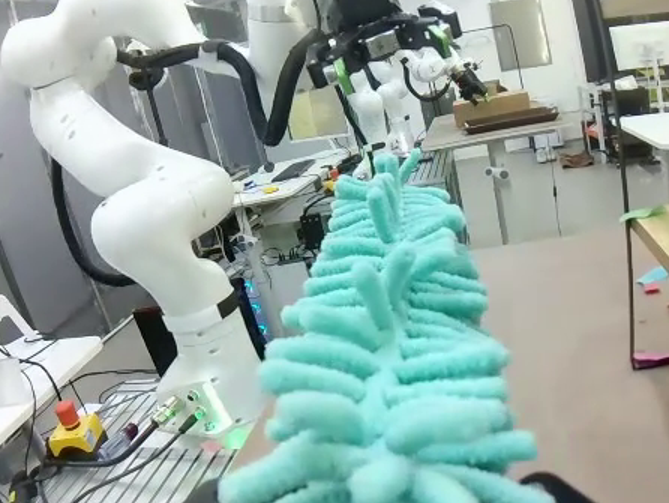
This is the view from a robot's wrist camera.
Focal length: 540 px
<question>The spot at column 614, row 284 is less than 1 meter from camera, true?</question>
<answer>yes</answer>
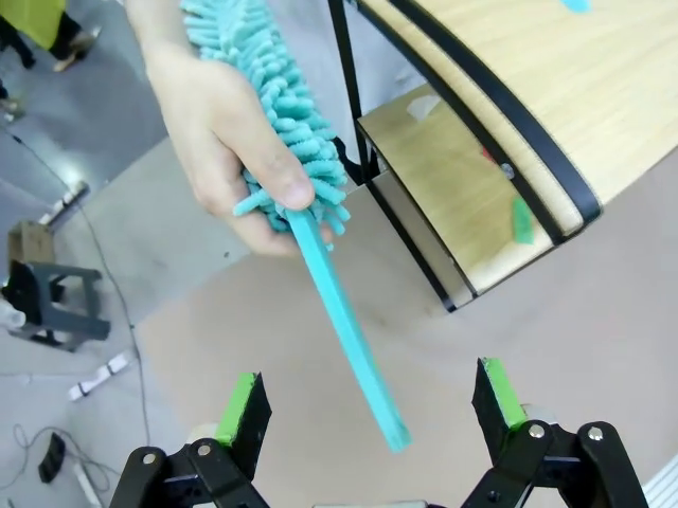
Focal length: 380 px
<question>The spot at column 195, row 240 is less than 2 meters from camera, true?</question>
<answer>yes</answer>
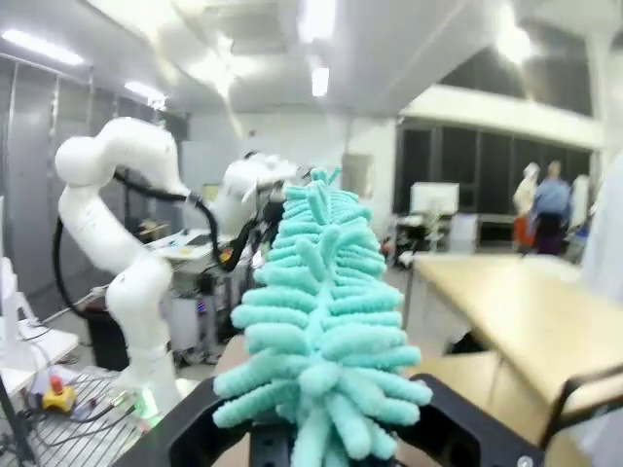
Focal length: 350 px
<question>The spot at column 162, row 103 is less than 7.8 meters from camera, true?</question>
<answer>yes</answer>
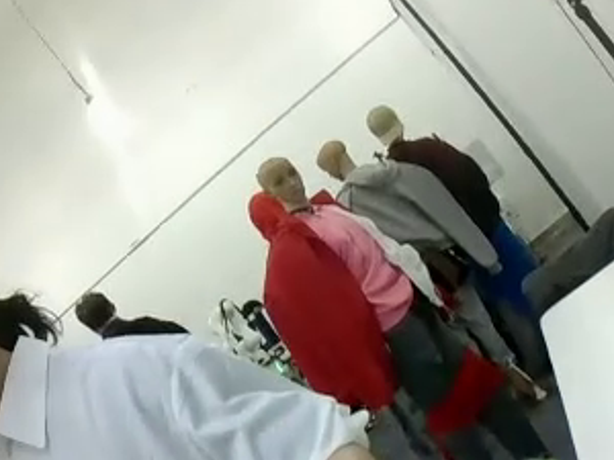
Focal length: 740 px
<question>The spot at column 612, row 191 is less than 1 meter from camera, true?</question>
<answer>no</answer>
